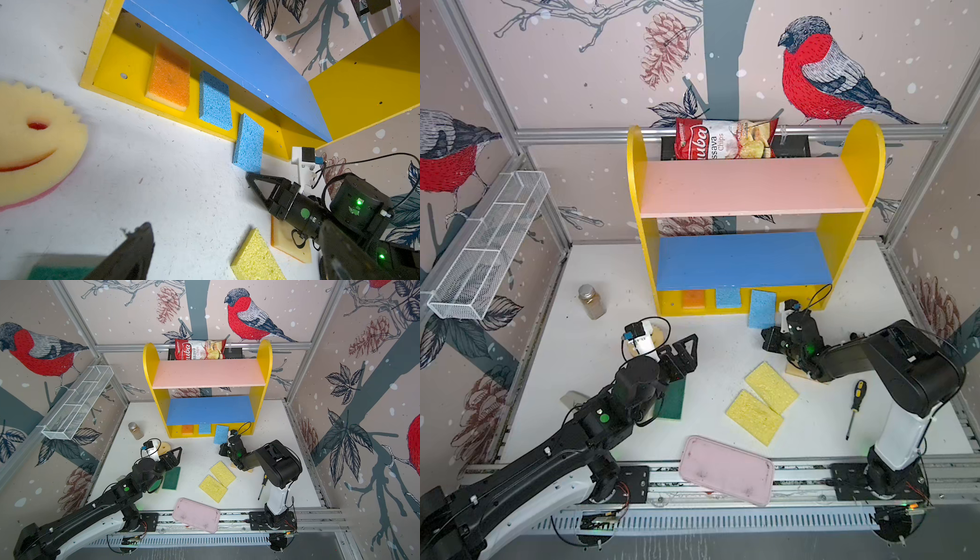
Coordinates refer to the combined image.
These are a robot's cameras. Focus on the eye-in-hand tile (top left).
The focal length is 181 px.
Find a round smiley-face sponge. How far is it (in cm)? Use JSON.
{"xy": [21, 147], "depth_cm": 15.3}
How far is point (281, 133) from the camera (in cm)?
58.6
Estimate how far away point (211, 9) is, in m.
0.286
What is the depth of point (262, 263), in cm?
30.3
